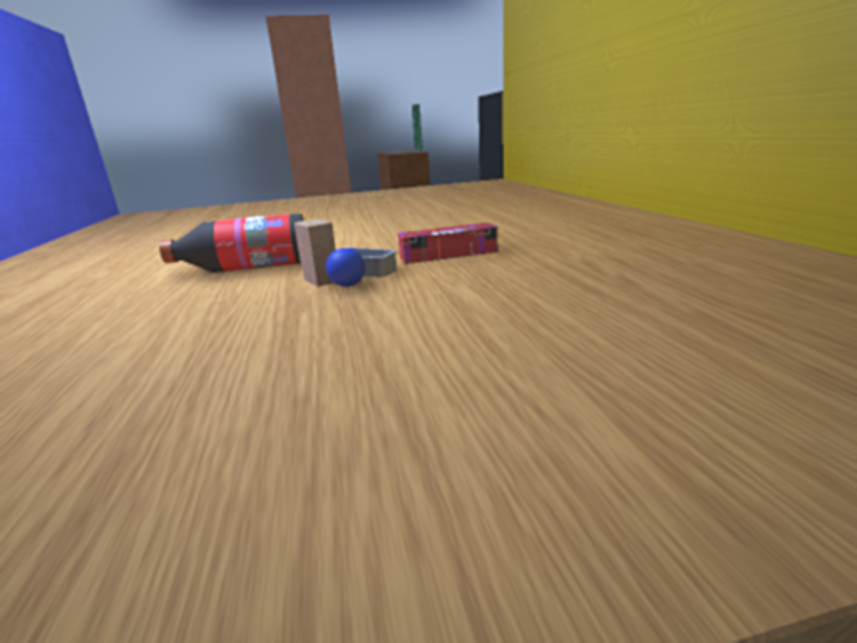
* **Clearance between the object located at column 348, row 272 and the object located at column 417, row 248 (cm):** 7
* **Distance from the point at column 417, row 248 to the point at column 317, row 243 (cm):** 13
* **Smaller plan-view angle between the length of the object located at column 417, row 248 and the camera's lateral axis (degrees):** 14
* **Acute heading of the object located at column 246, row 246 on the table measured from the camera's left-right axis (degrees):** 11
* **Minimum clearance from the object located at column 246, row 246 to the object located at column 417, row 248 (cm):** 12
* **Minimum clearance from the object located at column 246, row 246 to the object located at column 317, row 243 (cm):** 5
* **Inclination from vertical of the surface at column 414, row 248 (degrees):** 0
